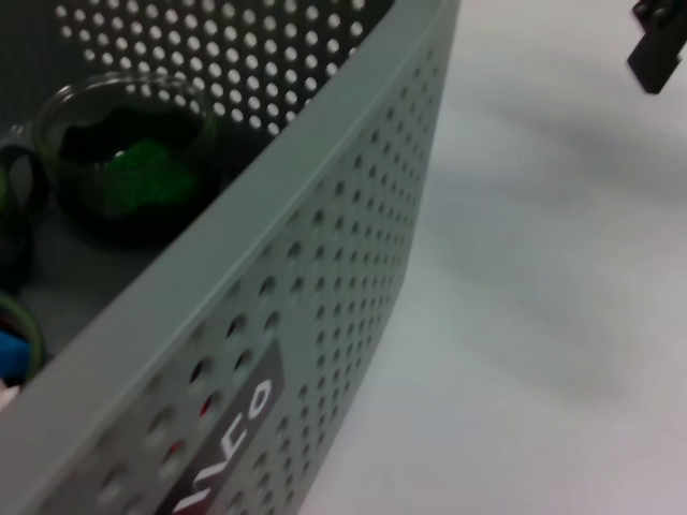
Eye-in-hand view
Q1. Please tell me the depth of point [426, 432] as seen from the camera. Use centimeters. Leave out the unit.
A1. 24.0

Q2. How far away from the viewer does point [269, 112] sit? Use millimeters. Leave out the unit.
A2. 300

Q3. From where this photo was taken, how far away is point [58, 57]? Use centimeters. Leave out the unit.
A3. 32.3

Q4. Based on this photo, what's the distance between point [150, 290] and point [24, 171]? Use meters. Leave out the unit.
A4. 0.264

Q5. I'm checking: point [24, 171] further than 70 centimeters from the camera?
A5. no

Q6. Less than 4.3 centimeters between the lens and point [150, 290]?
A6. no

